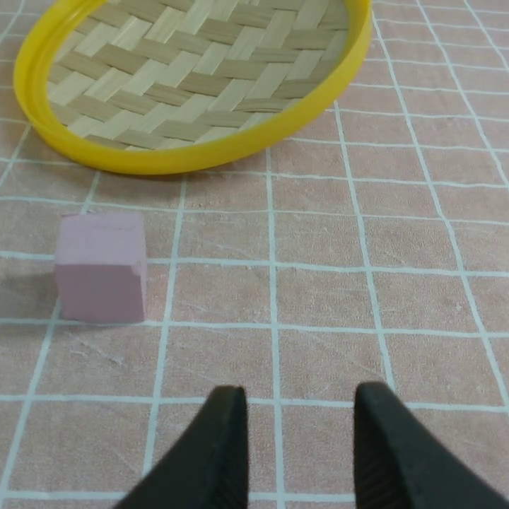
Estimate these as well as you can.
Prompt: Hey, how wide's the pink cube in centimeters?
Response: ~3.6 cm

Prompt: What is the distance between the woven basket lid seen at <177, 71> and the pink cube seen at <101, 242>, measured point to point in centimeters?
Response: ~18.7 cm

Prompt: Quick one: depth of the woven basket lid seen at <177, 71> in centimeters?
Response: ~41.1 cm

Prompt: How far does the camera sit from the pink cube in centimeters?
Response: ~26.3 cm

